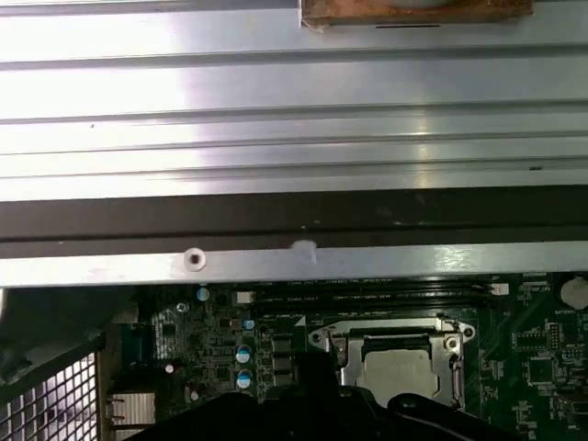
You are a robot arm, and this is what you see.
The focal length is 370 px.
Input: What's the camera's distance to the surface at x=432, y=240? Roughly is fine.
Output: 8 cm, roughly.
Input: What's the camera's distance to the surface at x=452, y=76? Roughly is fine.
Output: 25 cm, roughly.
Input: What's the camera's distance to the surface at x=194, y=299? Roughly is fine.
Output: 22 cm, roughly.
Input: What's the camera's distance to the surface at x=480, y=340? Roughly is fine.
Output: 22 cm, roughly.
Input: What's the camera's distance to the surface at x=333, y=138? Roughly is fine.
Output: 26 cm, roughly.
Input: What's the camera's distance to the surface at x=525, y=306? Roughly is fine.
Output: 23 cm, roughly.
